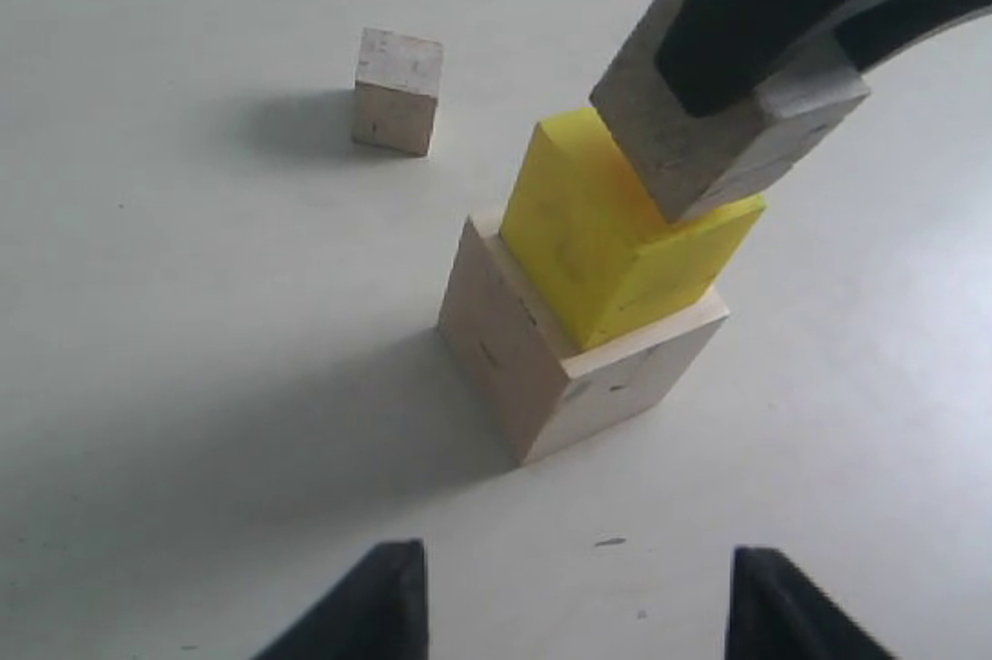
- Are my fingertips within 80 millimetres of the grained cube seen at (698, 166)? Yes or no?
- No.
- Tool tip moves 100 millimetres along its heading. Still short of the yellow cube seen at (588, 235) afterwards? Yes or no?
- Yes.
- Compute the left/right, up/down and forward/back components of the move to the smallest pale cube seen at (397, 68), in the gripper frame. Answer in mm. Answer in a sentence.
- Measured from the fingertips in the tool frame, the smallest pale cube seen at (397, 68) lies 88 millimetres to the left, 57 millimetres up and 350 millimetres forward.
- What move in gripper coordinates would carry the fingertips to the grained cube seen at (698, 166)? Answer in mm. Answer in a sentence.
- The fingertips will meet the grained cube seen at (698, 166) after a gripper-frame move of 32 millimetres to the right, 38 millimetres up and 153 millimetres forward.
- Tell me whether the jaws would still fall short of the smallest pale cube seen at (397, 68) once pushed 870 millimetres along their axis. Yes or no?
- No.
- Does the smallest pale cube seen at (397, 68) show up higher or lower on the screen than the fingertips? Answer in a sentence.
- The smallest pale cube seen at (397, 68) is higher in the picture.
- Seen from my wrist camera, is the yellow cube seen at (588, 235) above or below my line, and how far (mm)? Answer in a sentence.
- Seen from the wrist camera, the yellow cube seen at (588, 235) sits off the gripper axis vertically, at 11 millimetres up.
